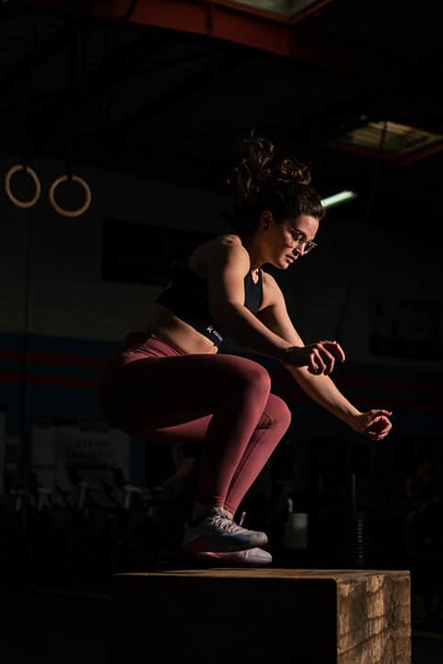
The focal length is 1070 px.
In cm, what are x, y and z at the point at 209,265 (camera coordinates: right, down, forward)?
(-3, -15, 242)

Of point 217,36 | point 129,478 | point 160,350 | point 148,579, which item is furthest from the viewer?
point 129,478

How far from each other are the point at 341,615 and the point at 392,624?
457 mm

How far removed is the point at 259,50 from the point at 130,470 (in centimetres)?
533

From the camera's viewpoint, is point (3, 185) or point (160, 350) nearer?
point (160, 350)

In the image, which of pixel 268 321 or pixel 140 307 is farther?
pixel 140 307

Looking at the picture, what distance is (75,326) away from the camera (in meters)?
12.8

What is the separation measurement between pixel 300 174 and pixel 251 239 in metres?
0.21

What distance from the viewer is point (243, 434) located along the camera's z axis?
7.78ft

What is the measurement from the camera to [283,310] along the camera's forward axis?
274 centimetres

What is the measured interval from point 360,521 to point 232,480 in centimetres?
434

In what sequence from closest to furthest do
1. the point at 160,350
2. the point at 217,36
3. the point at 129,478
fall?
the point at 160,350 → the point at 217,36 → the point at 129,478

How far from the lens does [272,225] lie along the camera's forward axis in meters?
2.55

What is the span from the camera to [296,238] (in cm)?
257

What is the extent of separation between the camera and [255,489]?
1161cm

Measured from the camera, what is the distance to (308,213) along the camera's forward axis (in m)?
2.56

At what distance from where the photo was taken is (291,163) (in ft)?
8.69

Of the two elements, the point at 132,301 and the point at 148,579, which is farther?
the point at 132,301

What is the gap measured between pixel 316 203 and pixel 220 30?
683 cm

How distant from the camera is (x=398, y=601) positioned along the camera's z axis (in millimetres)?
2467

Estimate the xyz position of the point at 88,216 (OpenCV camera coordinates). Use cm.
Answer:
(-161, -139, 1298)

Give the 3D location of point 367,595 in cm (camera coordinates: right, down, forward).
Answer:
(30, 54, 218)

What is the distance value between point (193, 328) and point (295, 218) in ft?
1.17
